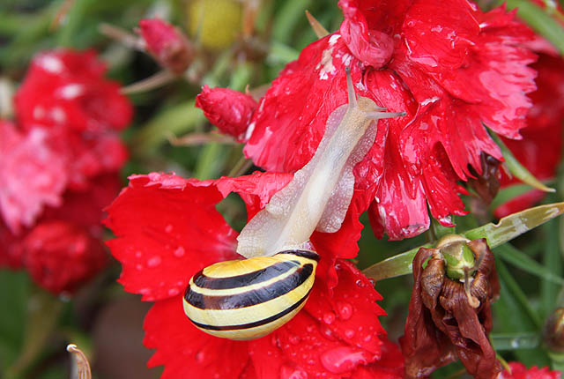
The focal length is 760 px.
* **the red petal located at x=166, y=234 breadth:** 18 millimeters
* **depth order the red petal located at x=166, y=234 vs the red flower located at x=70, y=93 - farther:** the red flower
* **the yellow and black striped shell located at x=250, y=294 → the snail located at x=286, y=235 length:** 15 millimeters
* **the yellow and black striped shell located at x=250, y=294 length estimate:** 19 millimeters
